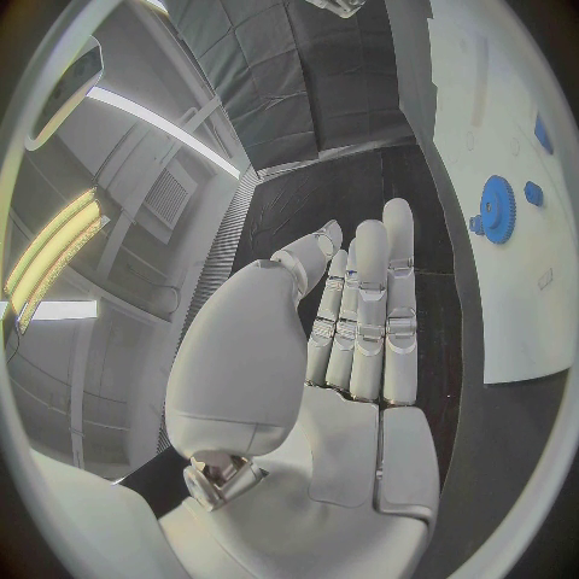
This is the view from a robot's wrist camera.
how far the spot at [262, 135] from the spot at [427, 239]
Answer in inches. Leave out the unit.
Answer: 47.7
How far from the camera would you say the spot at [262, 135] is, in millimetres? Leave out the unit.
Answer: 1015
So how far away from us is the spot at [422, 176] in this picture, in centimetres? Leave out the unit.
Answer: 66.5
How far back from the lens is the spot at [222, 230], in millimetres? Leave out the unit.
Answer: 1402
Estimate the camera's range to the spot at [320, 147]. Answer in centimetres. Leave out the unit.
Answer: 103.8
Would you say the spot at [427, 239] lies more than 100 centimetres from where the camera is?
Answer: nope
